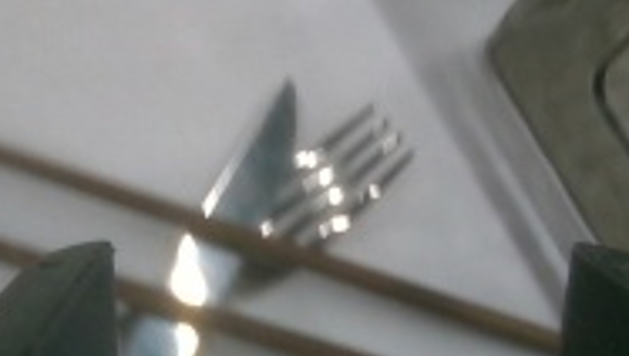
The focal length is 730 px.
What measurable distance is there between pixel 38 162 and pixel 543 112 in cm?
13.9

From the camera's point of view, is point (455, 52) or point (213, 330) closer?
point (213, 330)

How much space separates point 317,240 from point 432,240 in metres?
0.033

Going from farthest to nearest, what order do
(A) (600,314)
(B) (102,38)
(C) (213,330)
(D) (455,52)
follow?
(D) (455,52)
(B) (102,38)
(C) (213,330)
(A) (600,314)

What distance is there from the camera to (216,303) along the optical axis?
0.592ft

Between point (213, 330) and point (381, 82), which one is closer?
point (213, 330)

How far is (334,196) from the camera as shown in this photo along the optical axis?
199mm

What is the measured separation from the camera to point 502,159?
0.713 ft

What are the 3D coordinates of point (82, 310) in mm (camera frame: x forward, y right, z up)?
(82, -27, -15)

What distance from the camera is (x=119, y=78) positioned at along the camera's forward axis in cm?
19.8

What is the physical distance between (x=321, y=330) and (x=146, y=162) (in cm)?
6.3

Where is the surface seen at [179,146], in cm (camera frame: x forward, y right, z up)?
(19.5, -3.6, 0.8)

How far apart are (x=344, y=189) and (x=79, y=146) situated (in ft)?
0.235

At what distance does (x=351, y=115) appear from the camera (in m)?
0.211

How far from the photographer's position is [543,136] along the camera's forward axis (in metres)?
0.216

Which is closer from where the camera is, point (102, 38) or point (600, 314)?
point (600, 314)

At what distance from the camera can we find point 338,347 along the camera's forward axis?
0.184 metres

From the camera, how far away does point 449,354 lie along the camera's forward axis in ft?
0.624

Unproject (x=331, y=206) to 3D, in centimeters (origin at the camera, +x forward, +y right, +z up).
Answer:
(19.7, 0.4, -0.8)

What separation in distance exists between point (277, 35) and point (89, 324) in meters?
0.145

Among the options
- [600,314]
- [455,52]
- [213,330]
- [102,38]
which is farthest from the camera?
[455,52]

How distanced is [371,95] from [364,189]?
0.030 m

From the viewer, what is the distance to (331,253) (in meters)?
0.193
